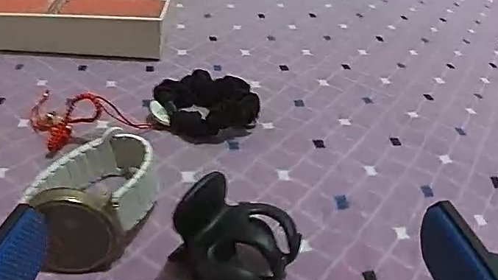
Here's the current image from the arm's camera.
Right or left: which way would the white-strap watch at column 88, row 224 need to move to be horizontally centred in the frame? right
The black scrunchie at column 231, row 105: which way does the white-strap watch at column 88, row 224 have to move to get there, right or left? right
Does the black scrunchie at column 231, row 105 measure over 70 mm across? no
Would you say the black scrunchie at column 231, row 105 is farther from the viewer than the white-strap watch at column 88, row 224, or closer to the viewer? farther
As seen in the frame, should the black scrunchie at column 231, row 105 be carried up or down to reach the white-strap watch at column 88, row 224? down
